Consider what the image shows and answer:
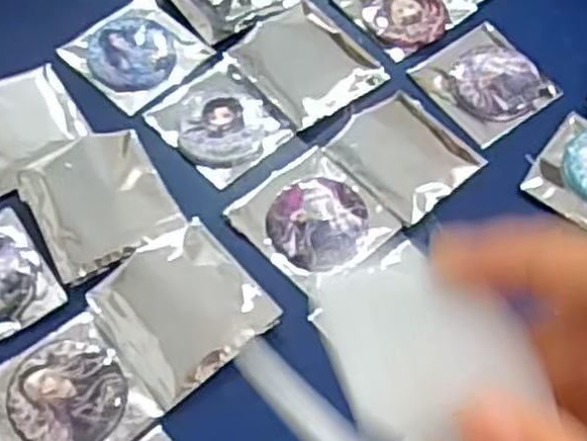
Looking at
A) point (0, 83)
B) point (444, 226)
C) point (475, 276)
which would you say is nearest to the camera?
point (475, 276)

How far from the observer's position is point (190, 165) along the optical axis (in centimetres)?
61.2

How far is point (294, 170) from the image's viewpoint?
609 millimetres

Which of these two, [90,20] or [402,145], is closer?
[402,145]

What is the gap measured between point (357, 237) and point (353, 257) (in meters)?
0.016

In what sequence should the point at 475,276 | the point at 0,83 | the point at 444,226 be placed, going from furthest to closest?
1. the point at 0,83
2. the point at 444,226
3. the point at 475,276

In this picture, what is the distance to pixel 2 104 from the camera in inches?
25.45

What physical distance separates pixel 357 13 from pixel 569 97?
201 millimetres

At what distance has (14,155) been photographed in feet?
2.044

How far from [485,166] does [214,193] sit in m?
0.216

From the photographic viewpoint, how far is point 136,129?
618 mm

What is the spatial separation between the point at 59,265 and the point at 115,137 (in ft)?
0.360

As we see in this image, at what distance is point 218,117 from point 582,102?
30.3 cm

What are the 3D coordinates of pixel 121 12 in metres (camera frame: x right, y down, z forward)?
(-0.151, -0.182, 0.695)

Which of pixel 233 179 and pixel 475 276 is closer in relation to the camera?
pixel 475 276

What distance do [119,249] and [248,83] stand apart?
18.8 cm

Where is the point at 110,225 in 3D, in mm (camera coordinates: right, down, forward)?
(-132, 3, 571)

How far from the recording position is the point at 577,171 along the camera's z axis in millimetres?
613

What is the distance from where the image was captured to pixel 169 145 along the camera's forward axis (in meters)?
0.620

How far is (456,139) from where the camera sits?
0.635 meters

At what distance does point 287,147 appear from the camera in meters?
0.625

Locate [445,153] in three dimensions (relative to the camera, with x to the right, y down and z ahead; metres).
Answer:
(0.121, -0.054, 0.624)
